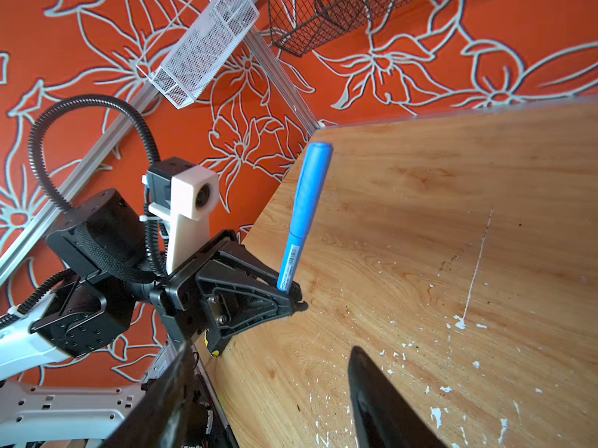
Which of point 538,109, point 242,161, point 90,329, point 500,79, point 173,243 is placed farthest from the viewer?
point 242,161

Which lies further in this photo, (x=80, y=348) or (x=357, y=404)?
(x=80, y=348)

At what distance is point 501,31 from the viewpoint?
16.77 inches

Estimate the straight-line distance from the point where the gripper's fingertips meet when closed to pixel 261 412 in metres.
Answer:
0.435

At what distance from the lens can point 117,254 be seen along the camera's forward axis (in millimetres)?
218

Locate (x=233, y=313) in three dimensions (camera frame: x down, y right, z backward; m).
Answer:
(0.073, -0.058, -0.216)

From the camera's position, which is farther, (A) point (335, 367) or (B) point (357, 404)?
(A) point (335, 367)

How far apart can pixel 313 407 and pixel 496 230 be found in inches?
14.28

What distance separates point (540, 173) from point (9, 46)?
93.2 cm

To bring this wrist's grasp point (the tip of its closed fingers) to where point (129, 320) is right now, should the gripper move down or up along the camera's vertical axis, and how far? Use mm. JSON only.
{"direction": "down", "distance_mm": 49}

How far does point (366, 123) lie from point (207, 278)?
26.56 inches

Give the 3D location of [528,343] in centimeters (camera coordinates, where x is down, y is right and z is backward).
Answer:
(12.3, 25.1, -31.2)

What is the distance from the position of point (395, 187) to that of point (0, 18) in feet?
2.683

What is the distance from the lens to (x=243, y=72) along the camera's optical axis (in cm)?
71.2

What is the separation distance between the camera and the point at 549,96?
1.529 ft

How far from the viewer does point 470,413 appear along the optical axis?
1.005ft

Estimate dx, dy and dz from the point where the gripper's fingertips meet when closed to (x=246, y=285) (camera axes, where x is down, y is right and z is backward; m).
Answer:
(-0.004, -0.029, -0.097)

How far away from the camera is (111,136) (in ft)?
1.724

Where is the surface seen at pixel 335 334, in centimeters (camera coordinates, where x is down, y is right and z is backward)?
(17.5, 5.8, -44.1)

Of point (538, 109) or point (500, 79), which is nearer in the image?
point (538, 109)

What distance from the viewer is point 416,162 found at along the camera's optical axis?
538mm

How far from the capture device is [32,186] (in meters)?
0.472

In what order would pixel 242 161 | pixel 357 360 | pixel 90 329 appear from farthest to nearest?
1. pixel 242 161
2. pixel 90 329
3. pixel 357 360

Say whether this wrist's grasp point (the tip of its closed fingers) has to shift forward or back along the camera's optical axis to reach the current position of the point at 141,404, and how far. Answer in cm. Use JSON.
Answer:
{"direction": "back", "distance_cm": 3.1}

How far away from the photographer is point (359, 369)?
8.6 cm

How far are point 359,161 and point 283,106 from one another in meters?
0.345

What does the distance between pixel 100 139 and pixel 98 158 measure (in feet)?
0.138
